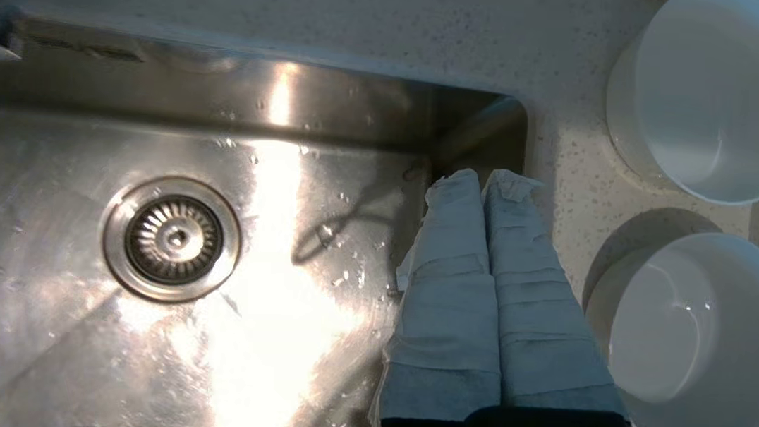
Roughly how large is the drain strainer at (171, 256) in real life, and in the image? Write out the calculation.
Physical size ≈ 12.2 cm
Endpoints: (171, 178), (171, 301)
Apparent size = 301 − 178 = 123 px
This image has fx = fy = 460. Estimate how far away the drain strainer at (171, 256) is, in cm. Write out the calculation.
Depth = focal length × physical size / apparent size = 460 × 12.2 / 123 = 45.6 cm
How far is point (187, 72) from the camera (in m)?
0.295
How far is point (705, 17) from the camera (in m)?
0.296
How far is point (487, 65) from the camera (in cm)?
28.0
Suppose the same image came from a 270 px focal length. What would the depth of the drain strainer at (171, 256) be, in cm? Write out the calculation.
Depth = focal length × physical size / apparent size = 270 × 12.2 / 123 = 26.8 cm
